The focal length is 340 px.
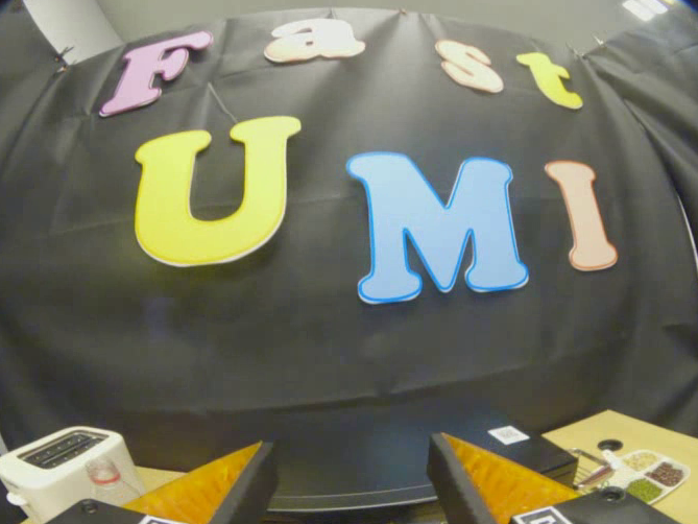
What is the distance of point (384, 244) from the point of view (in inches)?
23.11

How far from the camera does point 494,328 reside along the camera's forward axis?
58.0cm

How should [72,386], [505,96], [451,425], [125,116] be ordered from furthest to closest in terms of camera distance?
[505,96], [125,116], [72,386], [451,425]

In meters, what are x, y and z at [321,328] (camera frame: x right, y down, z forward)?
(-0.046, 0.127, 0.552)

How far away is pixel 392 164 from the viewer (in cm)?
61.8

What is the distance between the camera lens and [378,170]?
2.006 ft

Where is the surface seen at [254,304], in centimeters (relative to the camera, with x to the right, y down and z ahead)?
(-16.0, 7.9, 54.0)

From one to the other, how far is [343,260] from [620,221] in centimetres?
76.1

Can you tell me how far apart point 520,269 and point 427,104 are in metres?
0.450

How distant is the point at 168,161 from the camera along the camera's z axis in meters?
0.576

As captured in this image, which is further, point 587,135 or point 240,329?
point 587,135

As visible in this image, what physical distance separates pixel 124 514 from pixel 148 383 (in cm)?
55.6

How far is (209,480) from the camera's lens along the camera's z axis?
0.090 meters

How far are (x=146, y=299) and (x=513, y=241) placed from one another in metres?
0.711

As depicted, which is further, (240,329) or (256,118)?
(256,118)

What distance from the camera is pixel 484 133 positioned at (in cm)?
66.5

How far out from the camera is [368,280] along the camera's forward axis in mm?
573

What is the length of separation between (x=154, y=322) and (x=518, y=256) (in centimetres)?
70.3

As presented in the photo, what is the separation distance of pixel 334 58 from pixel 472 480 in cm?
88.0

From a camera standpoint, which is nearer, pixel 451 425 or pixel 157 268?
pixel 451 425

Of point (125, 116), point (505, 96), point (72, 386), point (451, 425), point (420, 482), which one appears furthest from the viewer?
point (505, 96)

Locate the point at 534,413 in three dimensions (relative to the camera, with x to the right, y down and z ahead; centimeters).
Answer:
(40.3, 35.5, 56.3)

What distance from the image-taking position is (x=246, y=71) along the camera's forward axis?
2.154 ft
